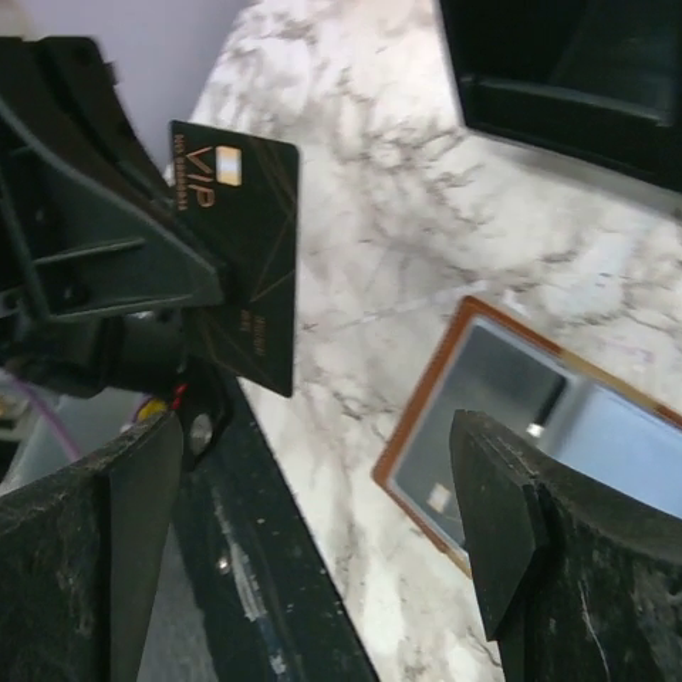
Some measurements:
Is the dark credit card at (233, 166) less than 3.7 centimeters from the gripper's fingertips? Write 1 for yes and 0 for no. 0
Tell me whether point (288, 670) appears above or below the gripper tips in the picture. below
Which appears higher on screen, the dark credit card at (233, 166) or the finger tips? the dark credit card at (233, 166)
